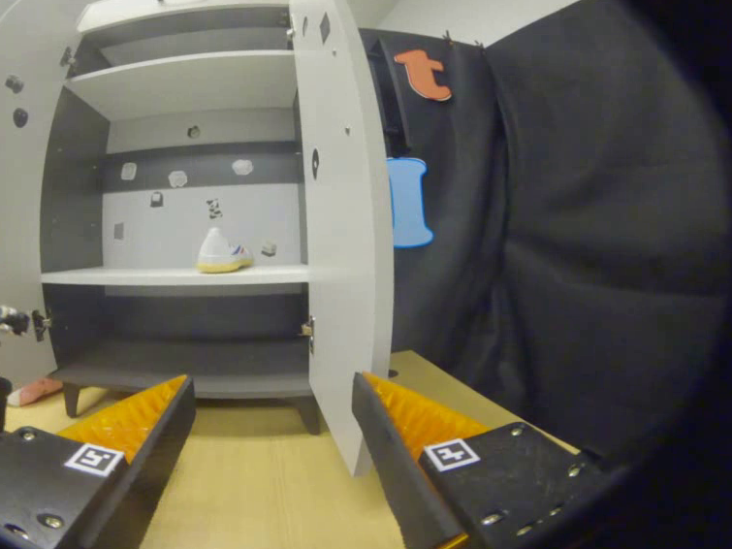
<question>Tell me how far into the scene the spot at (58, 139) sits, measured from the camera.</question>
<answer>303 mm</answer>
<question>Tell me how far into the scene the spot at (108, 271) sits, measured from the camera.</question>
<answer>416 mm</answer>
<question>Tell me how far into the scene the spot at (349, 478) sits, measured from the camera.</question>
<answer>360 mm</answer>
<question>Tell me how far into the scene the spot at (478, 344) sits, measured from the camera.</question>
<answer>1114 mm</answer>
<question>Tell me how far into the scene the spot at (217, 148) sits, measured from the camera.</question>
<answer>624 mm</answer>
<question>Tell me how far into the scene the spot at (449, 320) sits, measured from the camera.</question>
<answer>1026 mm</answer>
